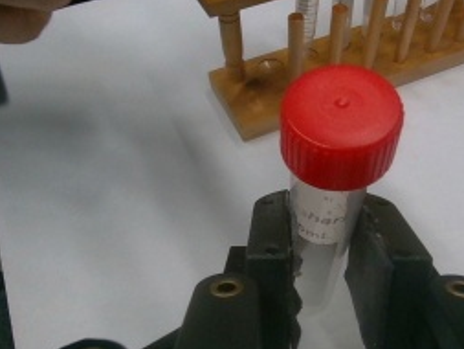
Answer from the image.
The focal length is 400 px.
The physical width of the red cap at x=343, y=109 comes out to 1.8 centimeters.
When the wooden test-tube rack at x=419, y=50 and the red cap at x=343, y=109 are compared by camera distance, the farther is the wooden test-tube rack.
